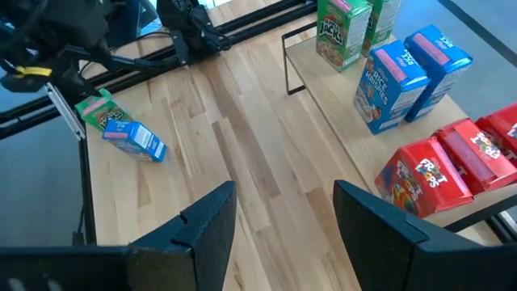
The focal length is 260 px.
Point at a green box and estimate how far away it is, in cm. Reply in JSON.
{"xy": [343, 14], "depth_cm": 38.1}
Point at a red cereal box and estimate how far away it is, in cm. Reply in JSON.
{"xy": [487, 170], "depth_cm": 25.2}
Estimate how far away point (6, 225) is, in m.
0.60
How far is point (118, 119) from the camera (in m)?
0.61
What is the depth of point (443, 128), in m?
0.28
